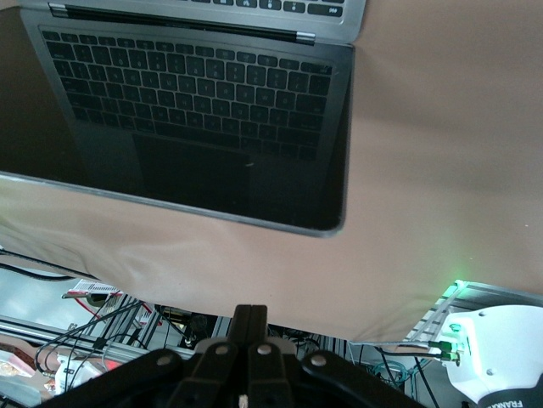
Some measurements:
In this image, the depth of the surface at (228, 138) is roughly 0.163 metres.
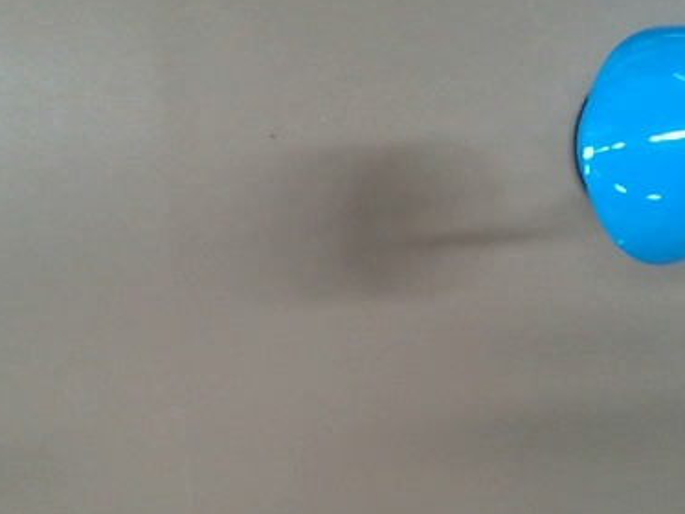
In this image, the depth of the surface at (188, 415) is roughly 0.597 metres.
